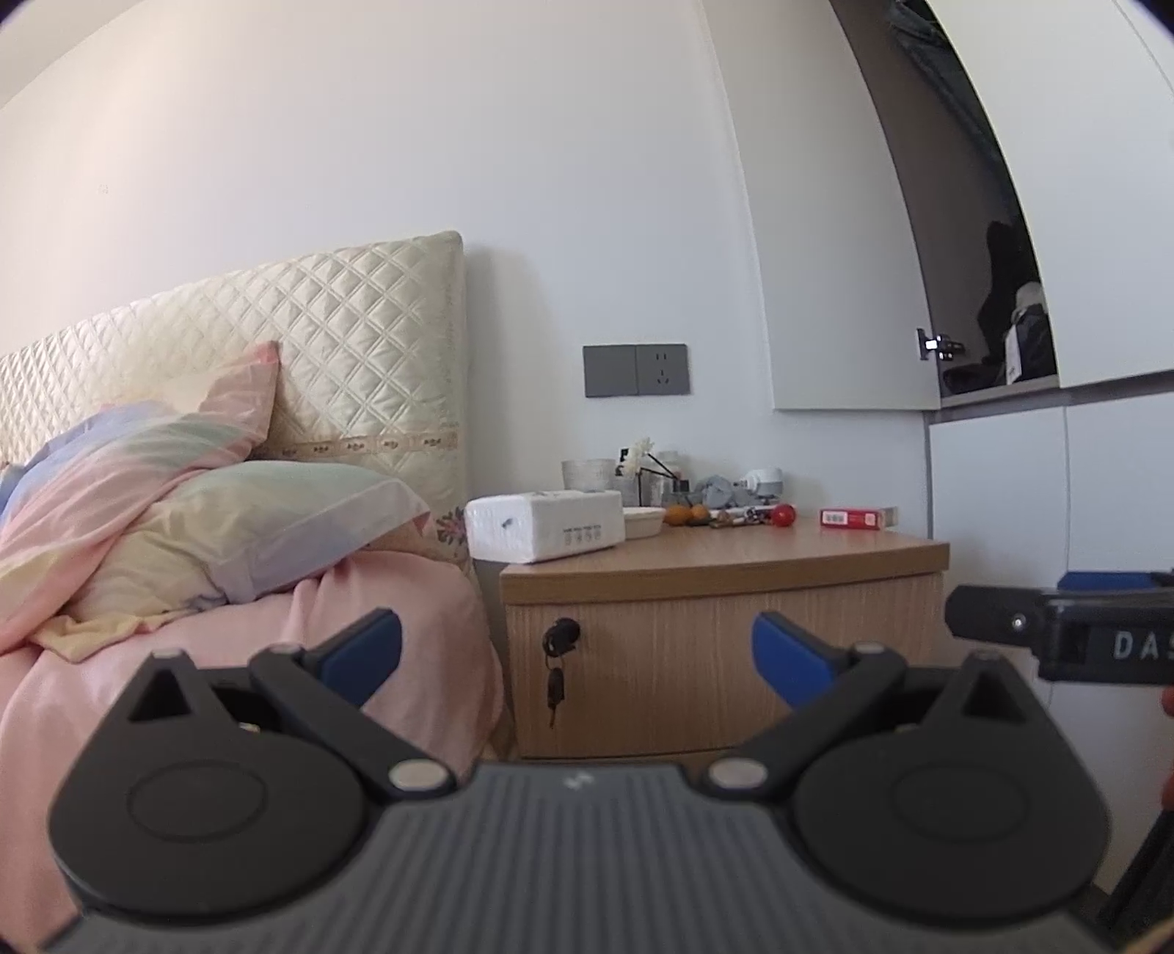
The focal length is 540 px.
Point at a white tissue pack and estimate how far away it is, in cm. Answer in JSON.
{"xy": [547, 525], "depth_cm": 46.9}
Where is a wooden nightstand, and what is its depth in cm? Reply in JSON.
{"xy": [722, 566], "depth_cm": 41.8}
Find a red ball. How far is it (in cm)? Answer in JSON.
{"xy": [784, 516], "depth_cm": 65.0}
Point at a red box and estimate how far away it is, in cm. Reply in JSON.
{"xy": [855, 518], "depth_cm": 56.9}
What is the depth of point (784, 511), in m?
0.65
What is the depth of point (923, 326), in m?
0.85
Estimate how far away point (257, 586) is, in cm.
39.3
